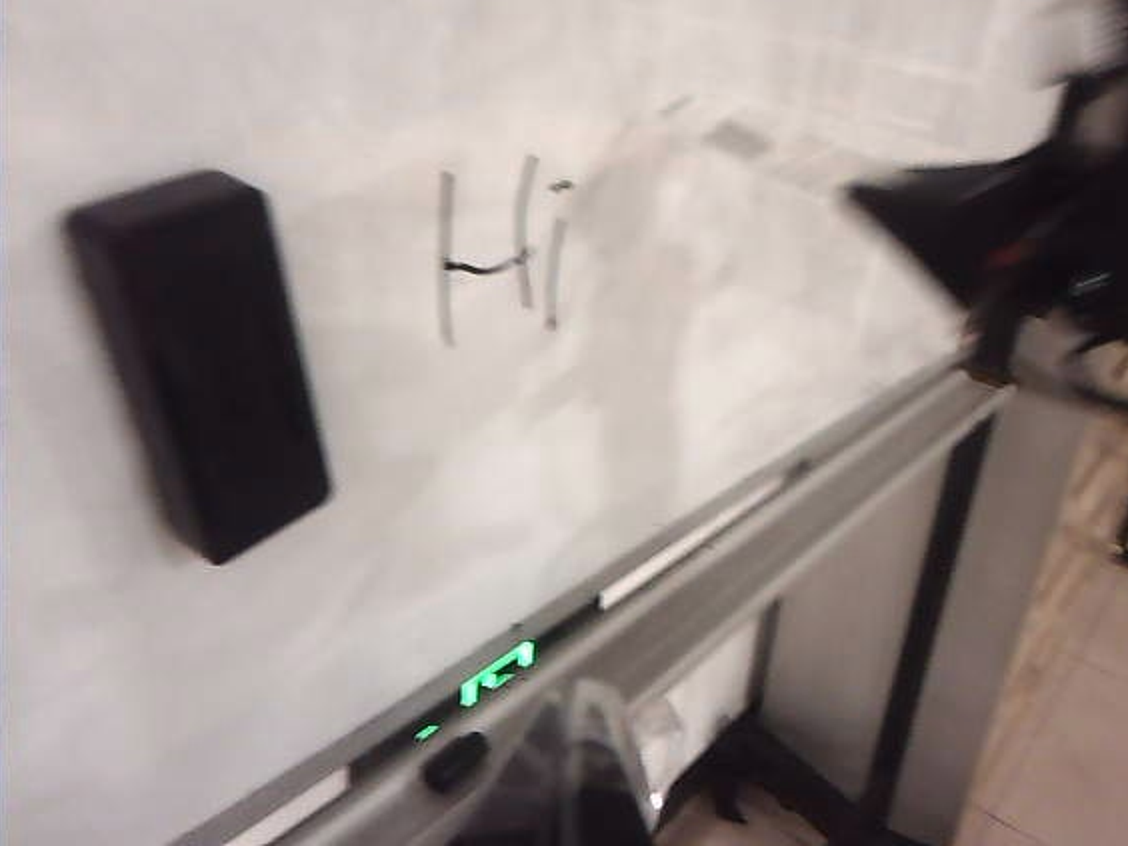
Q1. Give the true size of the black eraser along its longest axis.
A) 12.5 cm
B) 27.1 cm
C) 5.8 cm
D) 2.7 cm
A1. A) 12.5 cm

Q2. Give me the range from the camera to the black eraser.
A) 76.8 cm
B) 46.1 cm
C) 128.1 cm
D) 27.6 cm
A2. D) 27.6 cm

